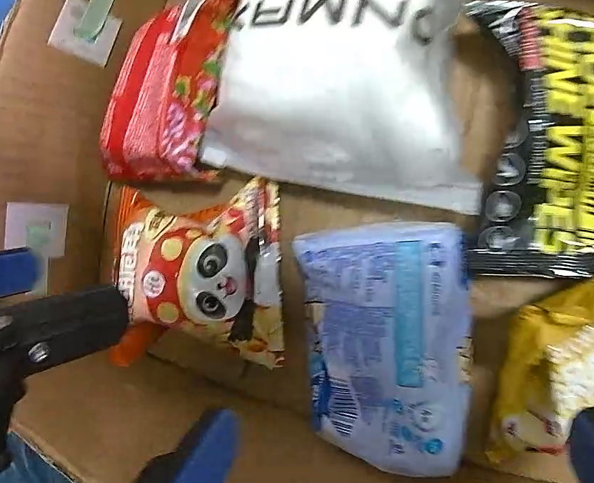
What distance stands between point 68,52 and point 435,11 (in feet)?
0.723

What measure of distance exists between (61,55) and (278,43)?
0.155 metres

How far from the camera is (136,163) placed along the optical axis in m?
0.238

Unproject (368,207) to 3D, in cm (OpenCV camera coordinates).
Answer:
(3.7, -1.8, 22.8)

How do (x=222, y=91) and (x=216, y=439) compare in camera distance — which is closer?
(x=216, y=439)

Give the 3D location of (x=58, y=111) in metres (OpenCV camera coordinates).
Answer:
(-0.158, -0.085, 0.247)

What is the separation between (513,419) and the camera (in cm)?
16.5

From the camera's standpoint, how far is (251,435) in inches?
8.31

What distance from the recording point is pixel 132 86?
0.775ft

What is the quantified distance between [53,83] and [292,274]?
0.197 m

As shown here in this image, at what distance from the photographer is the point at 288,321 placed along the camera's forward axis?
0.246 m

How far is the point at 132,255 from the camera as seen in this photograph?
0.227m

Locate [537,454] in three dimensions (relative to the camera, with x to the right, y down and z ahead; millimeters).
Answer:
(123, 112, 186)

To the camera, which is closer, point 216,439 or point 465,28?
point 216,439

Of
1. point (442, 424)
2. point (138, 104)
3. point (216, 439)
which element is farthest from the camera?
point (138, 104)

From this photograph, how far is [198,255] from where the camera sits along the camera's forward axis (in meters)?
0.215

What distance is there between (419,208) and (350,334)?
0.073m

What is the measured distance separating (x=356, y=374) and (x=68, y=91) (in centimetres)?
24.6

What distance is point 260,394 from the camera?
0.254m

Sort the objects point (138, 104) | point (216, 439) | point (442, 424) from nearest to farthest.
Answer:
point (216, 439) → point (442, 424) → point (138, 104)

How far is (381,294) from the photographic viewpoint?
17.9 centimetres

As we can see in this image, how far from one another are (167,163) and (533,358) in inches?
7.76

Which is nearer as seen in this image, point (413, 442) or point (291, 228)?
point (413, 442)
